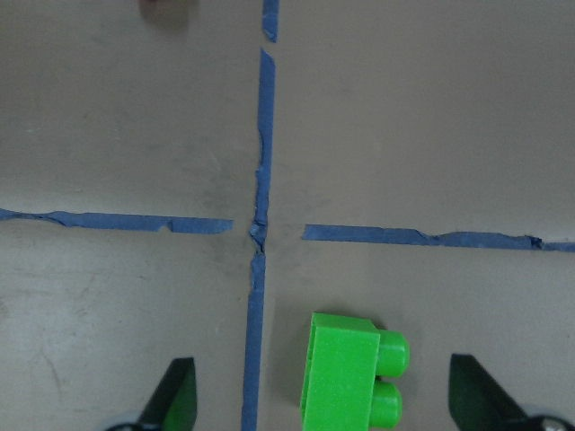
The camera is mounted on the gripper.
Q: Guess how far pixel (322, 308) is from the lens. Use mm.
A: 270 mm
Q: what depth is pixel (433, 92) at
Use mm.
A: 266 mm
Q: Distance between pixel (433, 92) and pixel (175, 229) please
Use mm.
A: 187 mm
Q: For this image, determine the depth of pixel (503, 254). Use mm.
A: 270 mm
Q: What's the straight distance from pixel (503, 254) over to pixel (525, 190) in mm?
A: 43 mm
